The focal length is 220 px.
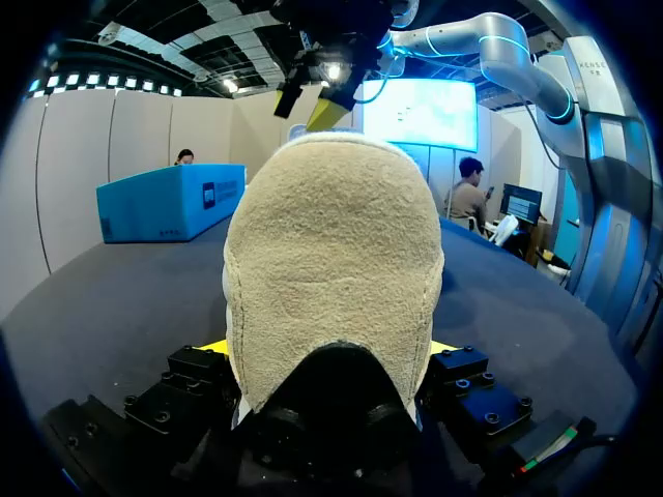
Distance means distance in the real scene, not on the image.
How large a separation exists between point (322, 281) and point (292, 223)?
19 mm

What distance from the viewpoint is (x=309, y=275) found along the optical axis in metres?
0.06

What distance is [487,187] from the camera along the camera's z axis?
1.92 m

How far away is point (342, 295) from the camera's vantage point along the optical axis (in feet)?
0.20

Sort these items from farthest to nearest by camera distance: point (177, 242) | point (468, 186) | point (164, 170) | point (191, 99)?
point (191, 99) → point (468, 186) → point (177, 242) → point (164, 170)

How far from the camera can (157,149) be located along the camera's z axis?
1.63m

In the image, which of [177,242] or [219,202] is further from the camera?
[219,202]

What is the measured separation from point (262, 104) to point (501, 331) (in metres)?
2.85

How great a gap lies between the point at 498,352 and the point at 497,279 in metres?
0.16

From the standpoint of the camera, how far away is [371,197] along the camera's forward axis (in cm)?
6.0

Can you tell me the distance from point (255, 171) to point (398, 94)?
70.27 inches

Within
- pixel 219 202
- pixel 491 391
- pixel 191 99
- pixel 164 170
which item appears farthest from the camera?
pixel 191 99

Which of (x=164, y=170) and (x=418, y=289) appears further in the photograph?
(x=164, y=170)

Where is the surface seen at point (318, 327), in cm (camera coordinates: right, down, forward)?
(-0.3, 2.1, 6.1)

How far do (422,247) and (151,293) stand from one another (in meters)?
0.26

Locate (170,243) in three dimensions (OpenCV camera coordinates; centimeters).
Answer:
(-29.7, -1.8, 33.0)

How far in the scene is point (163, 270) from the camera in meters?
0.23

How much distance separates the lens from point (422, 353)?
6.5 cm

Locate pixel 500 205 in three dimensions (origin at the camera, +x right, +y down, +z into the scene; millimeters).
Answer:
(2058, -581, 1999)

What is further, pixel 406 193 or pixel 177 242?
pixel 177 242

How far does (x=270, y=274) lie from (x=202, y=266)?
0.800 feet

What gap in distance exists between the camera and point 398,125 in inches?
64.59

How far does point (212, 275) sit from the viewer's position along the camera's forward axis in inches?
9.15
